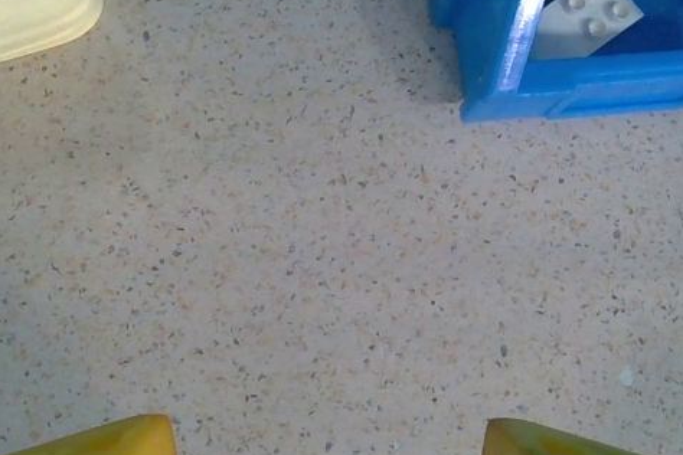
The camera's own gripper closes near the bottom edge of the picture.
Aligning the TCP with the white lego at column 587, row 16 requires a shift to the right.
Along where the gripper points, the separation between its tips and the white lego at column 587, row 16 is 228 millimeters.
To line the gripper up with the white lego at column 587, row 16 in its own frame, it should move 126 millimeters right and 48 millimeters up.
